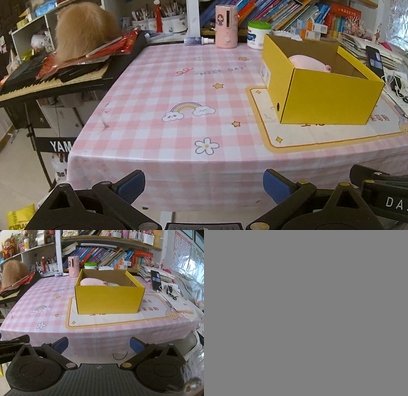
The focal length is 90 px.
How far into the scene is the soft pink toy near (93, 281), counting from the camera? roughly 12.6 inches
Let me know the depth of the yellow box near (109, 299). roughly 12.7 inches
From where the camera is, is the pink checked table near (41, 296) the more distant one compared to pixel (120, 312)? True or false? true
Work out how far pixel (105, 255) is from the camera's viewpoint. roughly 28.7 inches
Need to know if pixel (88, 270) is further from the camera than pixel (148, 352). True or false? true
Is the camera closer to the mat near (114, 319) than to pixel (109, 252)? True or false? true
